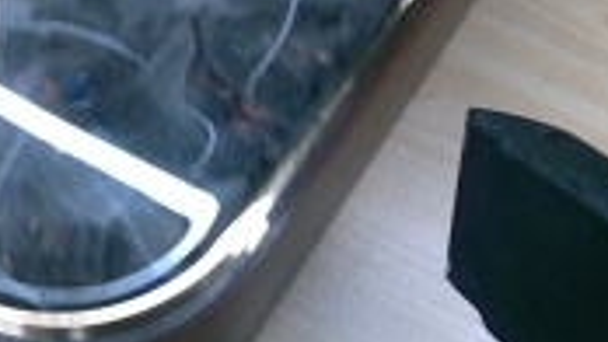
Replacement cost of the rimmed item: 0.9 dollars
### What is the depth value of the point at 50,54? No need to be exact.
The camera is 176 millimeters from the point at 50,54.

### What's the depth to the point at 172,144? No need to be exact.
It's 169 millimeters away.

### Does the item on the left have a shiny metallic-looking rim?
Yes, it does.

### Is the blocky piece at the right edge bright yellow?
No, the blocky piece at the right edge is black or very dark.

### How far is the point @ 379,88 from where the picture was taken? No need to be exact.
It's about 174 millimeters away.

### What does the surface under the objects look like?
It is a pale surface with a light wood-grain pattern.

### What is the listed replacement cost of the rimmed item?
The listed replacement cost is 0.9 dollars.

